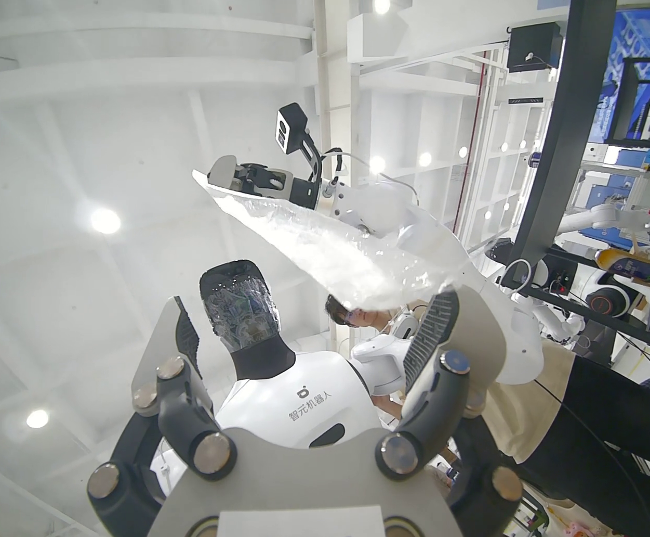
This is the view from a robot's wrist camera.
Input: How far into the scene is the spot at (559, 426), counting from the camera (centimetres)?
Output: about 56.8 cm
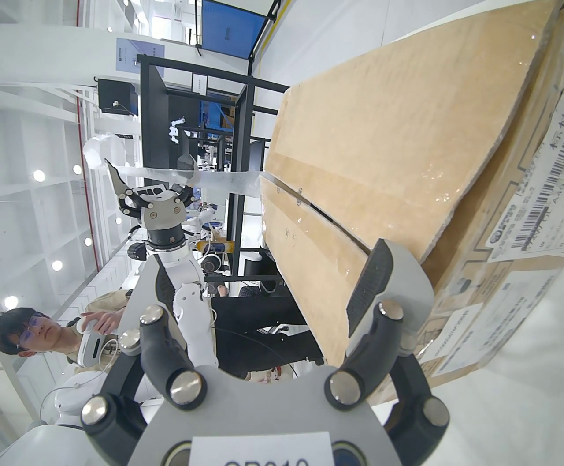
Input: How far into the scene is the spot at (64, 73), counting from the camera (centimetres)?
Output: about 297.1 cm
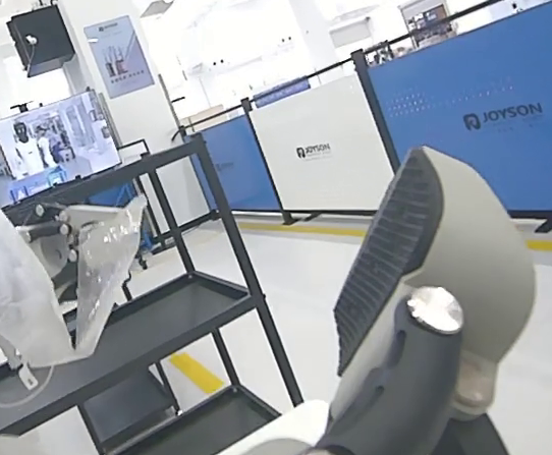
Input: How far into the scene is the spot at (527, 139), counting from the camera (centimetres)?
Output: about 247.4 cm
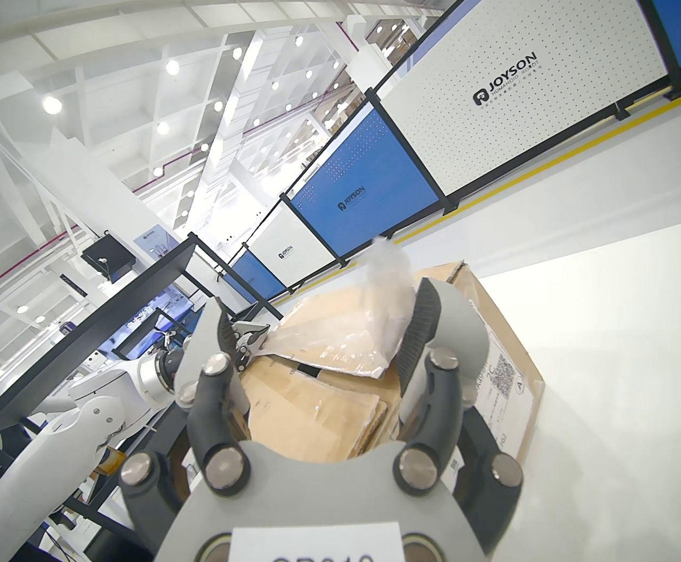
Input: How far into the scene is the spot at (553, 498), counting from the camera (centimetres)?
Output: about 19.2 cm
